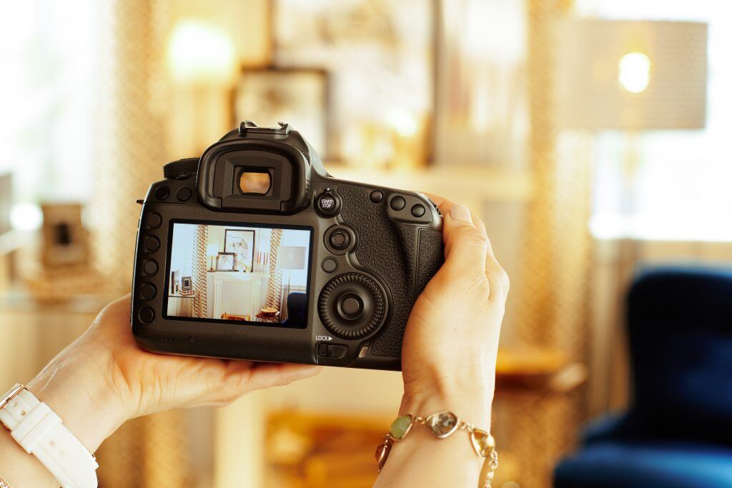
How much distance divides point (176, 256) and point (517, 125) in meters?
2.17

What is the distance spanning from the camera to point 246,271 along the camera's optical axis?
801 millimetres

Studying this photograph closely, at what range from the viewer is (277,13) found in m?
2.85

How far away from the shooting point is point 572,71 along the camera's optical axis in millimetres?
2076

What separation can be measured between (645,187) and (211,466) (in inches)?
72.4

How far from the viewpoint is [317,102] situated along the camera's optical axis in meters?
2.82

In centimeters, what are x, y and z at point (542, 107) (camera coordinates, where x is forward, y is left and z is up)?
(266, -58, 45)

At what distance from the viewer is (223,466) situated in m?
2.22

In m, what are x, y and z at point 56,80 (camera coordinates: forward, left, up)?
(2.82, 1.07, 0.57)

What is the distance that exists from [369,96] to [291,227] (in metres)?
2.07

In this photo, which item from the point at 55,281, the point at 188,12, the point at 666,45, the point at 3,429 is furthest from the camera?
the point at 188,12

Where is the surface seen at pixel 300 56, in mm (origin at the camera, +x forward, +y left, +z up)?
(2852, 229, 658)

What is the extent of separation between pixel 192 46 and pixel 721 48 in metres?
1.74

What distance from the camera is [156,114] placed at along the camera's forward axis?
265 centimetres

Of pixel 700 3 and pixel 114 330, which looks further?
pixel 700 3

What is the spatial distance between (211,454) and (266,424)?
0.49 meters

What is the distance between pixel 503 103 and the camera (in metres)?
2.81

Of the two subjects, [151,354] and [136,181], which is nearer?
[151,354]

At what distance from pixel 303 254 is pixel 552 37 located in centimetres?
205

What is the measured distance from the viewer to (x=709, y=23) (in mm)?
1997

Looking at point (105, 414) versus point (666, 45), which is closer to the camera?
point (105, 414)

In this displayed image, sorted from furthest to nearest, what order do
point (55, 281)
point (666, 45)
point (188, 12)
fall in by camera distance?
point (188, 12) > point (55, 281) > point (666, 45)

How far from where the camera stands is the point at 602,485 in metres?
2.05
